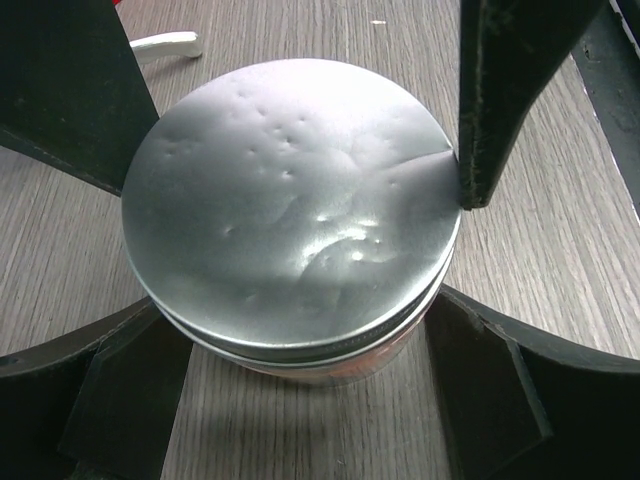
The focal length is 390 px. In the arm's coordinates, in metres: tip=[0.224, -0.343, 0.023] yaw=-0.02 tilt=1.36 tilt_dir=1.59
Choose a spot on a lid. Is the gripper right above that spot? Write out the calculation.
Lid: at (292, 205)
Going straight down, the gripper lands at: (312, 290)
Gap right in the picture ≈ 0.007 m, ignoring height (the point only appears left of the landing spot because of the viewpoint)
Gap up in the picture ≈ -0.004 m
Picture right, in the arm's axes = (cos(yaw), sin(yaw)) = (cos(-0.02), sin(-0.02)) = (1.000, -0.020)
Picture up, in the arm's axes = (-sin(yaw), cos(yaw)) = (0.020, 1.000)
Move = gap right × picture right + gap up × picture up = 0.007 × (1.000, -0.020) + (-0.004) × (0.020, 1.000) = (0.007, -0.004) m
Target = tip + move = (0.224, -0.343) + (0.007, -0.004) = (0.231, -0.347) m
Length of the move = √(0.007² + (-0.004)²) = 0.008 m
Lined up (within 0.02 m)? 0.008 < 0.02, so yes
